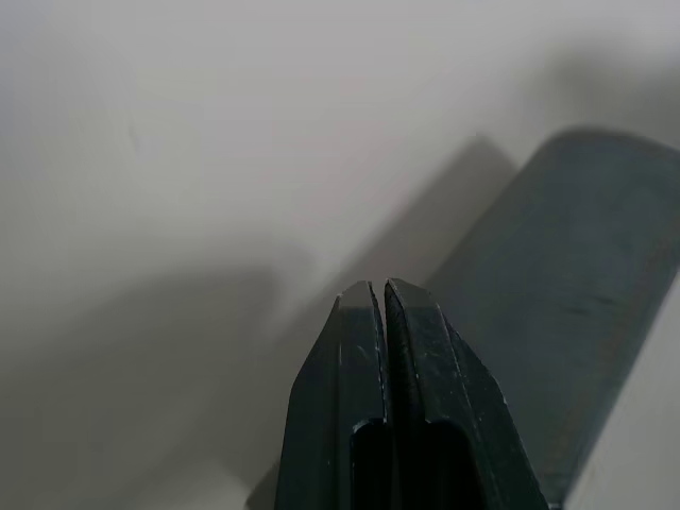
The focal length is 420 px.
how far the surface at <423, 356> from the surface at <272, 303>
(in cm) Approximately 6.6cm
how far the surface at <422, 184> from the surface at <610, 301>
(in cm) Approximately 7.1cm
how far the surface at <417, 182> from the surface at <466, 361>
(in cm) Approximately 9.7cm
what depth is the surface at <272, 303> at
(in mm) Approximately 124mm
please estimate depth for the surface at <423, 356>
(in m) Approximately 0.067m
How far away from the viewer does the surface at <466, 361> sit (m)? Approximately 0.068m
